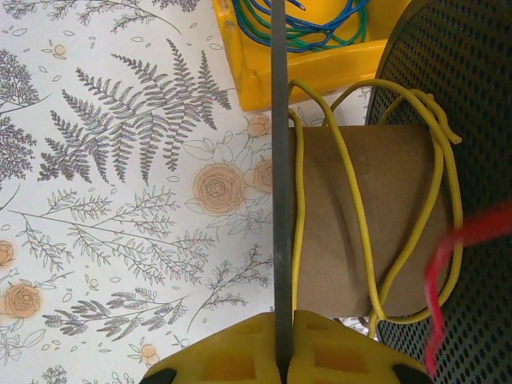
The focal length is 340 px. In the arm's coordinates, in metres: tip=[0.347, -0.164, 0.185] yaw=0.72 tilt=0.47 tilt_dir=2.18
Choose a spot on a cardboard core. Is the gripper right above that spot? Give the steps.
Cardboard core: at (392, 156)
Spot straight below the gripper: (270, 254)
Error right in the picture: about 0.041 m
Error up in the picture: about 0.052 m
Picture right, in the arm's axes = (cos(yaw), sin(yaw)) = (cos(0.72), sin(0.72)) = (0.752, 0.659)
Picture up, in the arm's axes = (-sin(yaw), cos(yaw)) = (-0.659, 0.752)
Move = error right * picture right + error up * picture up = 0.041 * (0.752, 0.659) + 0.052 * (-0.659, 0.752) = (-0.003, 0.066) m
Goal = tip + move = (0.347, -0.164) + (-0.003, 0.066) = (0.344, -0.098) m
Length of the move = sqrt((-0.003)^2 + 0.066^2) = 0.066 m
Lined up (within 0.02 m)? 0.066 >= 0.02, so no
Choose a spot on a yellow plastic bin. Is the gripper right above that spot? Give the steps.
Yellow plastic bin: at (332, 69)
Spot straight below the gripper: (270, 254)
Error right in the picture: about 0.042 m
Error up in the picture: about 0.128 m
Picture right, in the arm's axes = (cos(yaw), sin(yaw)) = (cos(0.72), sin(0.72)) = (0.752, 0.659)
Picture up, in the arm's axes = (-sin(yaw), cos(yaw)) = (-0.659, 0.752)
Move = error right * picture right + error up * picture up = 0.042 * (0.752, 0.659) + 0.128 * (-0.659, 0.752) = (-0.053, 0.124) m
Goal = tip + move = (0.347, -0.164) + (-0.053, 0.124) = (0.294, -0.040) m
Length of the move = sqrt((-0.053)^2 + 0.124^2) = 0.135 m
Lined up (within 0.02 m)? 0.135 >= 0.02, so no
